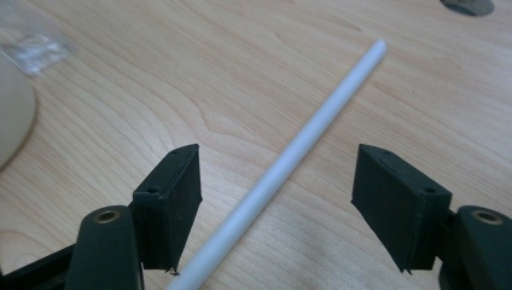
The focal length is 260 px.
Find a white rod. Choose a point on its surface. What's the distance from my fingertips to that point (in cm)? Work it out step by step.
Where the fingertips would meet: pixel (276, 160), depth: about 11.2 cm
White rod: pixel (196, 272), depth: about 12.8 cm
Ahead = object depth - fingertip depth = 12.8 - 11.2 = 1.6 cm
Right of the fingertips: about -3.8 cm
Down from the fingertips: about 5.6 cm
Total distance = sqrt(ahead^2 + right^2 + down^2) = sqrt(1.6^2 + (-3.8)^2 + 5.6^2) = 7.0 cm
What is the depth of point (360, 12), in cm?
24.2
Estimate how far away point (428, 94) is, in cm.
19.1
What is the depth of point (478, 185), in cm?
15.5
